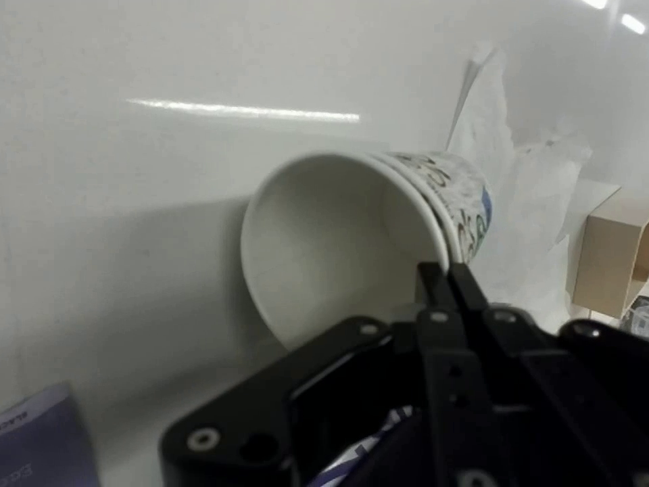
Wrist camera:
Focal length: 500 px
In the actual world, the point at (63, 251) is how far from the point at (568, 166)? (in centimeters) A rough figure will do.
Approximately 47 centimeters.
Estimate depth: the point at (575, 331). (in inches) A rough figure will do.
Approximately 5 inches.
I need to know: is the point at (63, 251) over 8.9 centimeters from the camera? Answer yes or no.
Yes.
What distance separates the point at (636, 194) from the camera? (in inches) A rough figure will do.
Approximately 26 inches.
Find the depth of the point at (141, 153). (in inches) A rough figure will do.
Approximately 7 inches.
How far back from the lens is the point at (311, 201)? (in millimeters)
Approximately 234 millimeters.
